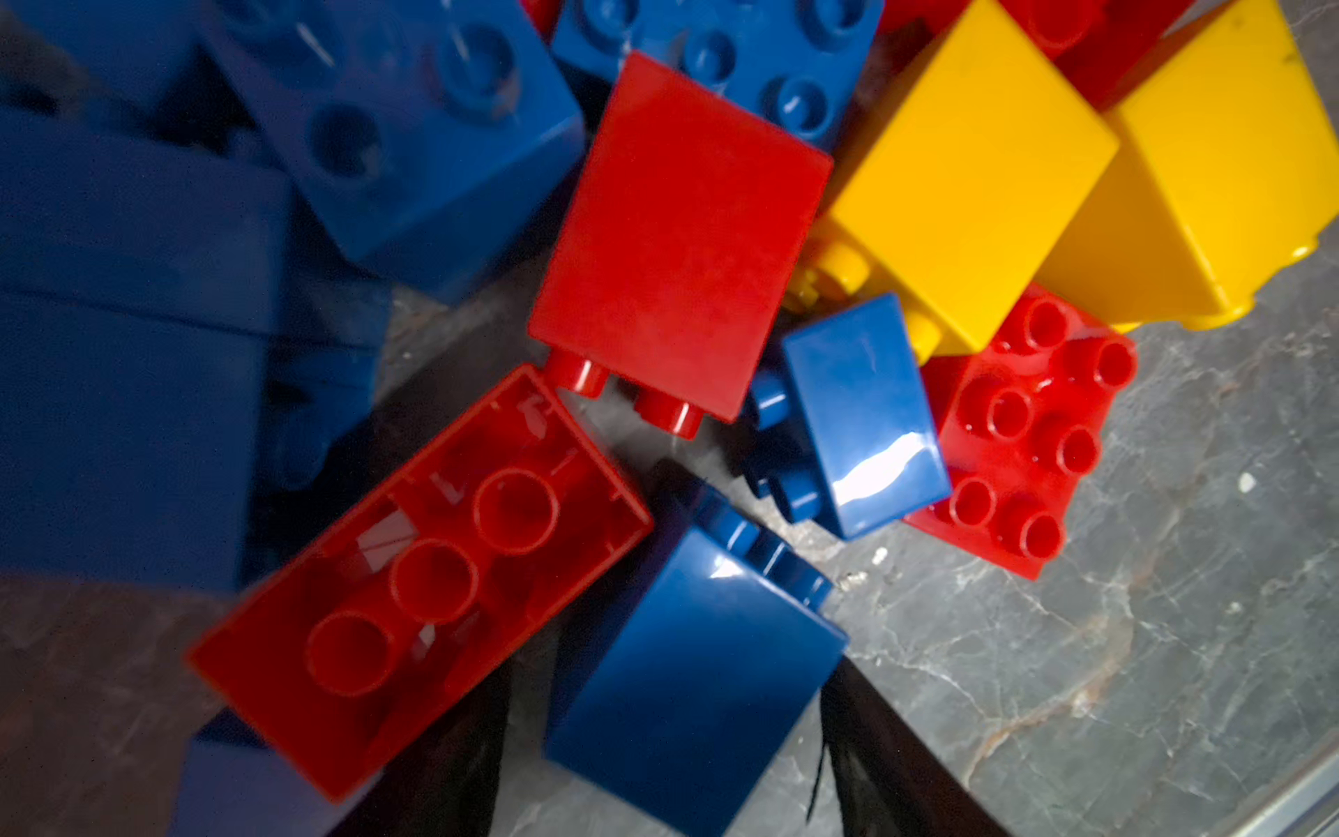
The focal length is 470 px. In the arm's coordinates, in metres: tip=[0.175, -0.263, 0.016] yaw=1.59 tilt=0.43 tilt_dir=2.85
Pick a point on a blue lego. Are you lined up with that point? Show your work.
Blue lego: pixel (699, 652)
Where the gripper would land: (665, 678)
Offset right in the image ≈ 0.001 m
Offset up in the image ≈ 0.019 m
Image right, in the arm's axes = (cos(yaw), sin(yaw)) = (cos(1.59), sin(1.59)) = (-0.019, 1.000)
Image up, in the arm's axes = (-sin(yaw), cos(yaw)) = (-1.000, -0.019)
Move = offset right · image right + offset up · image up = 0.001 · (-0.019, 1.000) + 0.019 · (-1.000, -0.019) = (-0.019, 0.001) m
New position = tip + move = (0.175, -0.263) + (-0.019, 0.001) = (0.156, -0.262) m
Length of the move = √((-0.019)² + 0.001²) = 0.019 m
Lined up (within 0.02 m)? 0.019 < 0.02, so yes
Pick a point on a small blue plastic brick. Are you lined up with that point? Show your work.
Small blue plastic brick: pixel (844, 460)
Where the gripper would land: (665, 678)
Offset right in the image ≈ 0.023 m
Offset up in the image ≈ 0.046 m
Image right, in the arm's axes = (cos(yaw), sin(yaw)) = (cos(1.59), sin(1.59)) = (-0.019, 1.000)
Image up, in the arm's axes = (-sin(yaw), cos(yaw)) = (-1.000, -0.019)
Move = offset right · image right + offset up · image up = 0.023 · (-0.019, 1.000) + 0.046 · (-1.000, -0.019) = (-0.046, 0.022) m
New position = tip + move = (0.175, -0.263) + (-0.046, 0.022) = (0.129, -0.241) m
Length of the move = √((-0.046)² + 0.022²) = 0.051 m
Lined up (within 0.02 m)? 0.051 ≥ 0.02, so no
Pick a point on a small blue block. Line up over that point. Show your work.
Small blue block: pixel (239, 794)
Where the gripper would land: (665, 678)
Offset right in the image ≈ -0.072 m
Offset up in the image ≈ -0.007 m
Image right, in the arm's axes = (cos(yaw), sin(yaw)) = (cos(1.59), sin(1.59)) = (-0.019, 1.000)
Image up, in the arm's axes = (-sin(yaw), cos(yaw)) = (-1.000, -0.019)
Move = offset right · image right + offset up · image up = -0.072 · (-0.019, 1.000) + (-0.007) · (-1.000, -0.019) = (0.008, -0.072) m
New position = tip + move = (0.175, -0.263) + (0.008, -0.072) = (0.183, -0.335) m
Length of the move = √(0.008² + (-0.072)²) = 0.072 m
Lined up before the move (within 0.02 m)? 0.072 ≥ 0.02, so no
